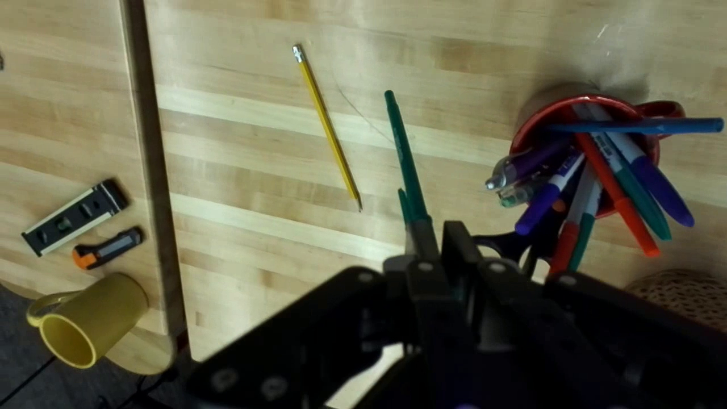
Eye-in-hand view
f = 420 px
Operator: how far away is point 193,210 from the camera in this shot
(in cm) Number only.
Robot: 52.1
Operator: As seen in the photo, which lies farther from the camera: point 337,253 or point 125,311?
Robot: point 125,311
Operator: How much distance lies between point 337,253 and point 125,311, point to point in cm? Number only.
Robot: 33.3
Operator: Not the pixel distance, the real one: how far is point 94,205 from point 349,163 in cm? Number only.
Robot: 36.5
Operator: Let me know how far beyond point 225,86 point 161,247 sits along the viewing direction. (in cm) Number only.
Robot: 13.9
